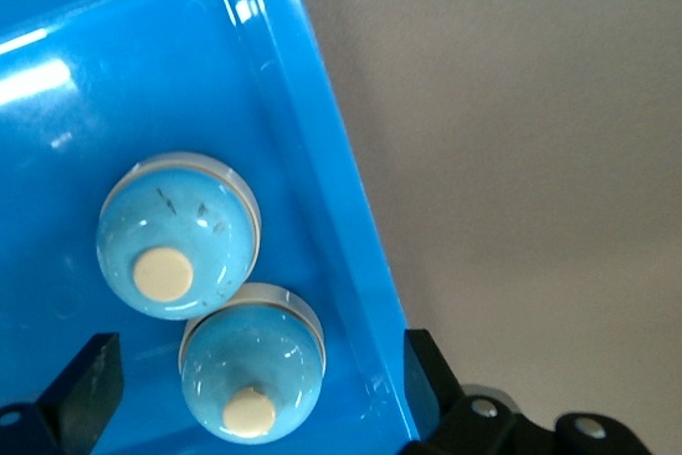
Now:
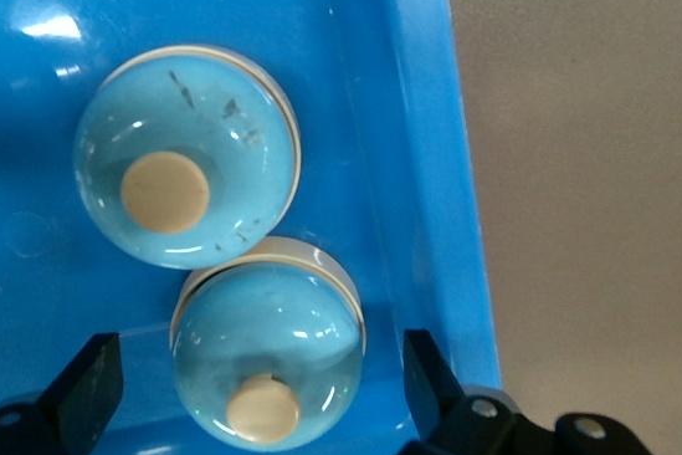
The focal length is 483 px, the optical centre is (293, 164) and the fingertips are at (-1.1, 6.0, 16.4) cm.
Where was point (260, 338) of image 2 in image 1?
[243, 362]
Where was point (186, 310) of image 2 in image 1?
[189, 345]
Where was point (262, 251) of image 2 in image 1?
[240, 297]
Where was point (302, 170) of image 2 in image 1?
[262, 233]
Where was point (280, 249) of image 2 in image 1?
[253, 293]
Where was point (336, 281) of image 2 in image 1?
[297, 314]
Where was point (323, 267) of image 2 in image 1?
[287, 304]
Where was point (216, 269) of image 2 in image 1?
[207, 314]
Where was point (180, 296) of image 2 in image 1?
[183, 335]
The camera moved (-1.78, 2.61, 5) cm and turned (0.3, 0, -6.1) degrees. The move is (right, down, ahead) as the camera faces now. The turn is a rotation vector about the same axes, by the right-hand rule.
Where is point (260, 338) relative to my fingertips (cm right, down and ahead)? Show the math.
Match in image 1: (243, 362)
Lens distortion: small
Corrected for the turn = (243, 362) rotated by (-0.3, 0, 6.1) degrees = (222, 359)
Parallax in x = 222 - 260 = -38 px
Pixels from centre = 222 - 293 = -71 px
Depth = (focal length * move right - pixels from centre * move ahead) / parallax = (483 * (-1.78) - (-71) * 5) / (-38) = (-859.74 - (-355)) / (-38) = -504.74 / (-38) = 13.3 cm
Right of the camera = (x - centre x) * depth / focal length = (260 - 293) * 13.3 / 483 = -0.9 cm
Down from the camera = (y - centre y) * depth / focal length = (338 - 164) * 13.3 / 483 = 4.8 cm
Offset = (right, down, depth) - fingertips = (-0.9, 4.8, 13.3) - (-1.1, 6.0, 16.4) = (0.2, -1.2, -3.1) cm
Between the fingers? maybe
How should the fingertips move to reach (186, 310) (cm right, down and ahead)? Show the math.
Match in image 1: (189, 345)
Lens distortion: small
Corrected for the turn = (189, 345) rotated by (-0.3, 0, 6.1) degrees = (170, 336)
Parallax in y = 336 - 310 = 26 px
Pixels from centre = 336 - 164 = 172 px
Depth = (focal length * move down - pixels from centre * move ahead) / parallax = (483 * 2.61 - 172 * 5) / 26 = (1260.63 - 860) / 26 = 400.63 / 26 = 15.4 cm
Right of the camera = (x - centre x) * depth / focal length = (186 - 293) * 15.4 / 483 = -3.4 cm
Down from the camera = (y - centre y) * depth / focal length = (310 - 164) * 15.4 / 483 = 4.7 cm
Offset = (right, down, depth) - fingertips = (-3.4, 4.7, 15.4) - (-1.1, 6.0, 16.4) = (-2.3, -1.3, -1.0) cm
Between the fingers? maybe
